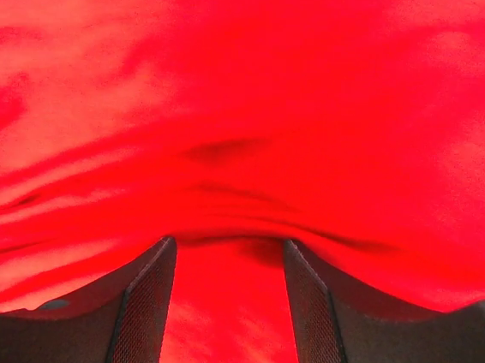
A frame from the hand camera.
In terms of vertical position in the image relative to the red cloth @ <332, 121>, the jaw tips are further down.
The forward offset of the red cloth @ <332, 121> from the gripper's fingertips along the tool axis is 1.1 in.
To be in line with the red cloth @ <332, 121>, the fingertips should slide 1.6 in right.
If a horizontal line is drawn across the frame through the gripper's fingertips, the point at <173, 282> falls below it.
